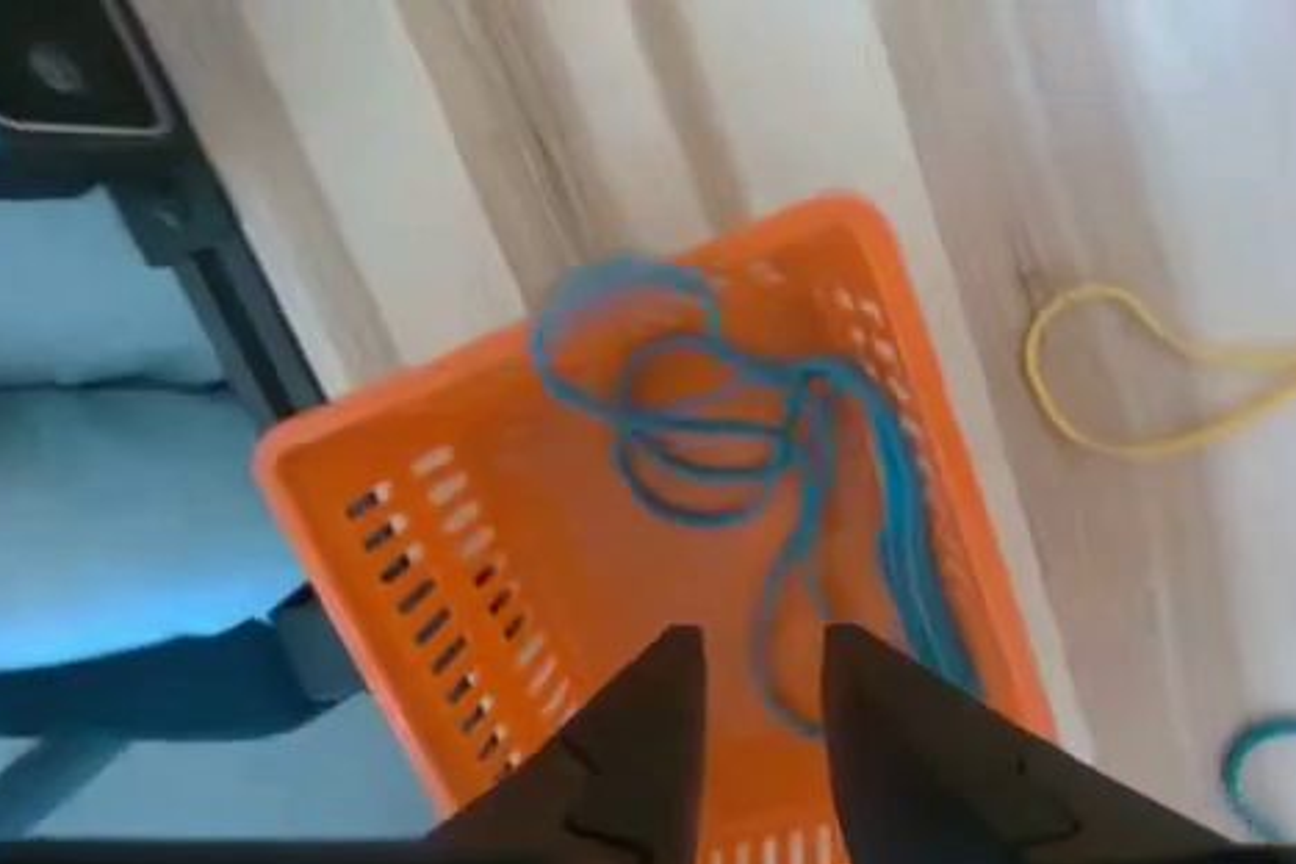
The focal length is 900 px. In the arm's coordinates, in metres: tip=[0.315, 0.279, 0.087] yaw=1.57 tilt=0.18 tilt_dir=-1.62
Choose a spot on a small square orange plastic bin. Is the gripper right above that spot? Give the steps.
Small square orange plastic bin: at (505, 580)
Going straight down, the gripper lands at: (805, 449)
Error right in the image ~ -0.066 m
Error up in the image ~ -0.030 m
Image right, in the arm's axes = (cos(yaw), sin(yaw)) = (cos(1.57), sin(1.57)) = (0.001, 1.000)
Image up, in the arm's axes = (-sin(yaw), cos(yaw)) = (-1.000, 0.001)
Move = error right * image right + error up * image up = -0.066 * (0.001, 1.000) + (-0.030) * (-1.000, 0.001) = (0.030, -0.066) m
New position = tip + move = (0.315, 0.279) + (0.030, -0.066) = (0.345, 0.213) m
Distance to move = sqrt(0.030**2 + (-0.066)**2) = 0.072 m
Lined up (within 0.02 m)? 0.072 >= 0.02, so no
